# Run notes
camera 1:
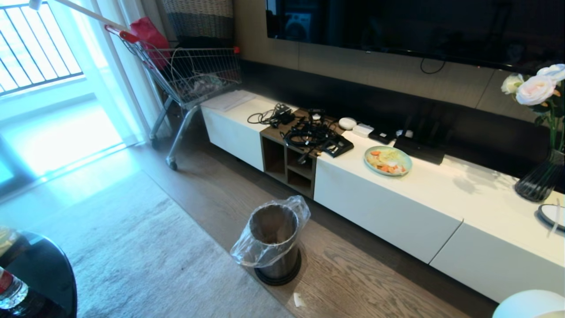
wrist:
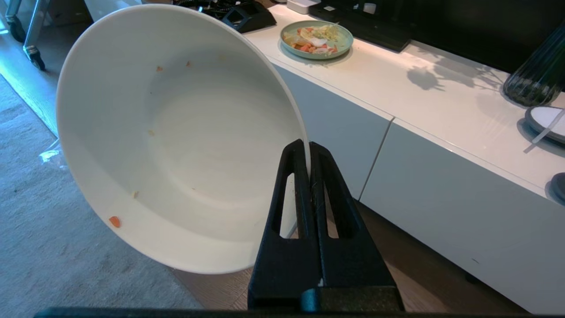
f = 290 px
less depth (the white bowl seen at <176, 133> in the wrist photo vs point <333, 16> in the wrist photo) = white bowl seen at <176, 133> in the wrist photo
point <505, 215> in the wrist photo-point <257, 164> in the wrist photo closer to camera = point <257, 164> in the wrist photo
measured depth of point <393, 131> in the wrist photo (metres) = 0.608
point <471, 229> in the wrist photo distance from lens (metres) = 0.615
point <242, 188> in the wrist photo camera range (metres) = 0.180
